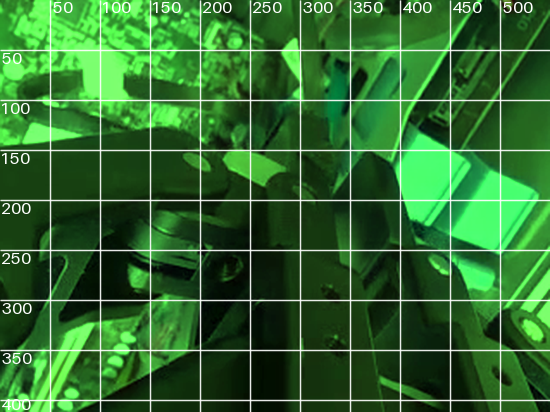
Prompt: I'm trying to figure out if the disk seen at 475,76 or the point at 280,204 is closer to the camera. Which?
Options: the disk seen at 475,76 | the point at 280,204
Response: the point at 280,204

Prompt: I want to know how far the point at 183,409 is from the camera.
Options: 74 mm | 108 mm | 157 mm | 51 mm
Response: 74 mm

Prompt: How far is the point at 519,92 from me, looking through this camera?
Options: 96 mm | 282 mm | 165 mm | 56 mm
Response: 282 mm

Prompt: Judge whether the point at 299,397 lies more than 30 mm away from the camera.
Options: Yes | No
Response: Yes

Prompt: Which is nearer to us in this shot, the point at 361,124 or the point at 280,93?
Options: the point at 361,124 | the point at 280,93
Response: the point at 361,124

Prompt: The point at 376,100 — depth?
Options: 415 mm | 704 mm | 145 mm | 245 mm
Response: 245 mm

